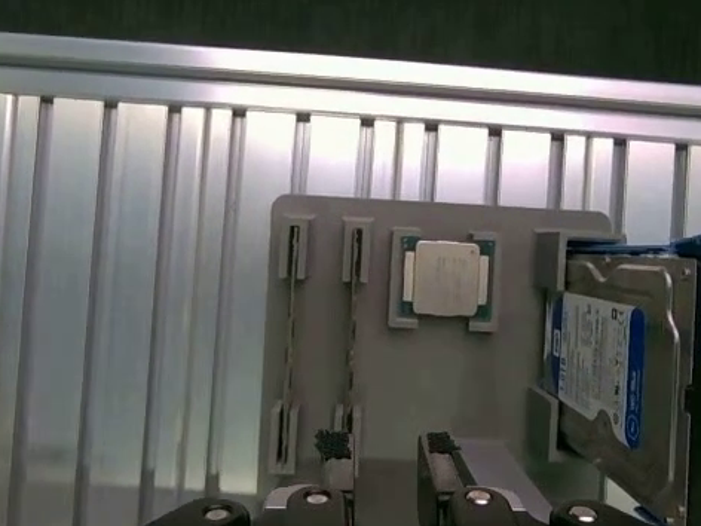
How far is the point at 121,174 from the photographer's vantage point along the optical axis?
359mm

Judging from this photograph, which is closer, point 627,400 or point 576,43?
point 627,400

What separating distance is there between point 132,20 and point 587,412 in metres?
1.21

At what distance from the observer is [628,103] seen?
36.1cm

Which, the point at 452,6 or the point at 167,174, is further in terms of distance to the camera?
the point at 452,6

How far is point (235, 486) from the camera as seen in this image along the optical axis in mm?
362

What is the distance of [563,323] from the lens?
322mm

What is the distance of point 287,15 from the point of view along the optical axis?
1.20 m

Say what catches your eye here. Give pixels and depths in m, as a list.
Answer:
- CPU (446, 280): 0.341 m
- ram (354, 343): 0.354 m
- hard drive (621, 375): 0.256 m
- slatted aluminium table (61, 317): 0.360 m
- grey holder tray (511, 440): 0.358 m

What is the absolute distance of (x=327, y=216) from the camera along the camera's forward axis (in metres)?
0.35

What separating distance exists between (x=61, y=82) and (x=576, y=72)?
3.690ft

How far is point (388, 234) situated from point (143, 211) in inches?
5.94

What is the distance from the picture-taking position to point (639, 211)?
0.36 m

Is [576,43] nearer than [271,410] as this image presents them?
No

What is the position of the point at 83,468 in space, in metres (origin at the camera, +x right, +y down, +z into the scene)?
(-0.163, 0.126, 0.365)

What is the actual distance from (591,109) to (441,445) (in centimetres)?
29.5

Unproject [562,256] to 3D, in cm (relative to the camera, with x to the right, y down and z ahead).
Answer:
(11.6, -0.4, 31.8)

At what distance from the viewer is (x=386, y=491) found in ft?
1.17
